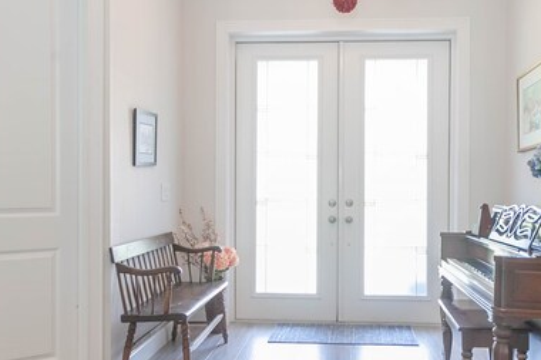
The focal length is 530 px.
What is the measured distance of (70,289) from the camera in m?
2.79

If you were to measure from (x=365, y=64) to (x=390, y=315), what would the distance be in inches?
79.6

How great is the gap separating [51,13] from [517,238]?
259cm

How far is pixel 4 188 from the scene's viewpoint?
104 inches

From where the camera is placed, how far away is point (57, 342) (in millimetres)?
2773

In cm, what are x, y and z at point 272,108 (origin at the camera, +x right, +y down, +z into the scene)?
(2, -58, 434)

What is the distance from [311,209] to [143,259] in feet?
4.98

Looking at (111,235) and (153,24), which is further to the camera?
(153,24)

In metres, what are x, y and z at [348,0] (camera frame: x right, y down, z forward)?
(0.53, -1.22, 3.60)

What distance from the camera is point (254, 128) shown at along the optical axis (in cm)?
433

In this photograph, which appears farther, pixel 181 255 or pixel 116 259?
pixel 181 255

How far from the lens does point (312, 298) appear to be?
4300mm

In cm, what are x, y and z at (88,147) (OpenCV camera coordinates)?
(-94, -17, 278)

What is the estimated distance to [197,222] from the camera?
13.8 feet

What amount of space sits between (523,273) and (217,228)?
2.54 metres

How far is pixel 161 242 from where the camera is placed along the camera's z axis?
358cm

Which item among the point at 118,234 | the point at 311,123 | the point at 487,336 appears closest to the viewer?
the point at 487,336

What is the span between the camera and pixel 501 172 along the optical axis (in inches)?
157

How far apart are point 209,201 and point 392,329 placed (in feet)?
5.70

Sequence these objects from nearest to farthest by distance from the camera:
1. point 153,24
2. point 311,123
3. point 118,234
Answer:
point 118,234 < point 153,24 < point 311,123

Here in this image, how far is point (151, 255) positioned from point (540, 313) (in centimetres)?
227

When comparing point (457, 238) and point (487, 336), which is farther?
point (457, 238)

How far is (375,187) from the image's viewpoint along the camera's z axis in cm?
424
